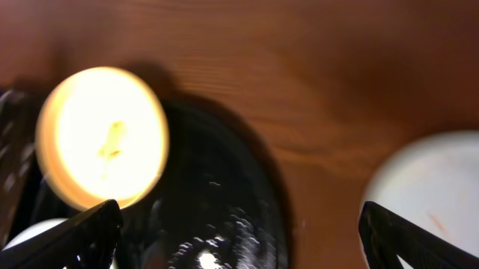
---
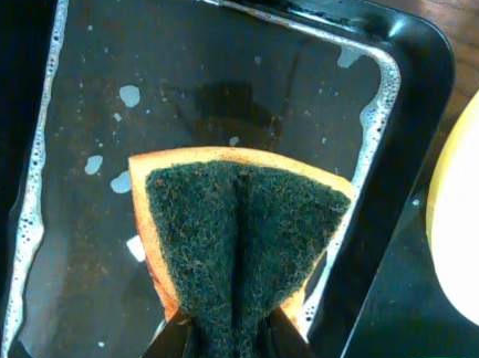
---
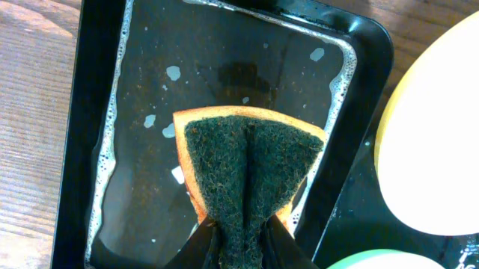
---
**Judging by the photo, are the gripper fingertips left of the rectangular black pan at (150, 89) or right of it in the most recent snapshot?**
Right

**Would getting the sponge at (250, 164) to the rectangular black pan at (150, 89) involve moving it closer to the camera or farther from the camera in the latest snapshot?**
Farther

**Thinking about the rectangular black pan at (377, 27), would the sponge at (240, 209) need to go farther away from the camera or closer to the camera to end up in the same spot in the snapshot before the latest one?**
Farther

